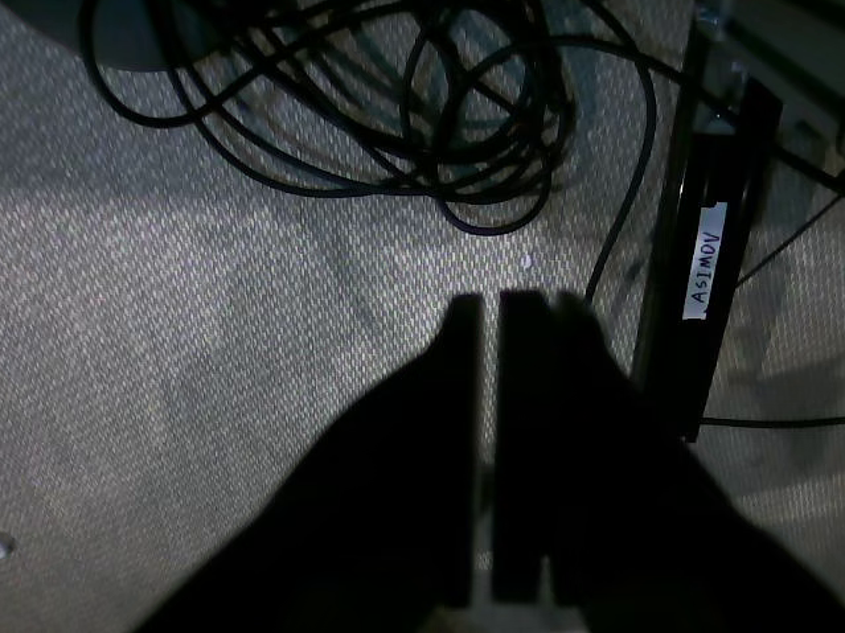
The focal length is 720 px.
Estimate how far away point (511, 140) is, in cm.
61.8
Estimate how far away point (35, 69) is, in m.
0.600
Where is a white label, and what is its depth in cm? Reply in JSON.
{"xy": [710, 229], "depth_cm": 61.0}
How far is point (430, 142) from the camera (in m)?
0.620
